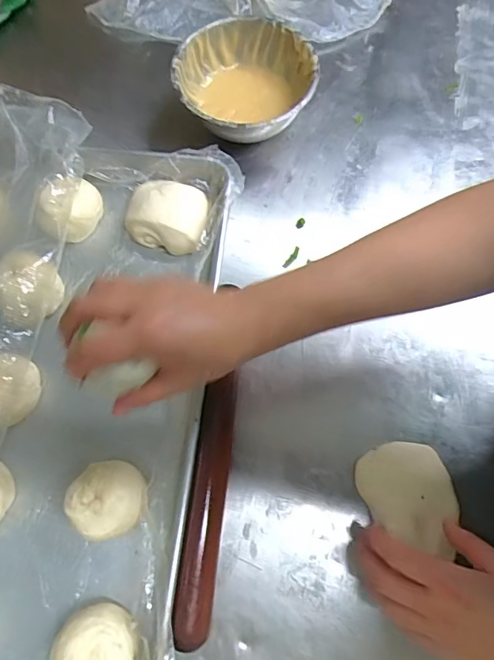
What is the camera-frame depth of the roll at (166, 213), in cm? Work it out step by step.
Opposite edges: (124, 218), (208, 218)
Physical size across the view ~ 9.5 cm
Size in the image = 208 - 124 = 84 px
Focal length ~ 450 px
Distance from the camera = focal length * physical size / size in the image = 450 * 9.5 / 84 = 50.9 cm
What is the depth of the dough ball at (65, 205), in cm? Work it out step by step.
Opposite edges: (68, 176), (68, 243)
Physical size across the view ~ 7.4 cm
Size in the image = 243 - 176 = 67 px
Distance from the camera = focal length * physical size / size in the image = 450 * 7.4 / 67 = 49.7 cm
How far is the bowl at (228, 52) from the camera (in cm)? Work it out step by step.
Opposite edges: (170, 76), (319, 76)
Physical size across the view ~ 18.4 cm
Size in the image = 319 - 170 = 149 px
Distance from the camera = focal length * physical size / size in the image = 450 * 18.4 / 149 = 55.6 cm
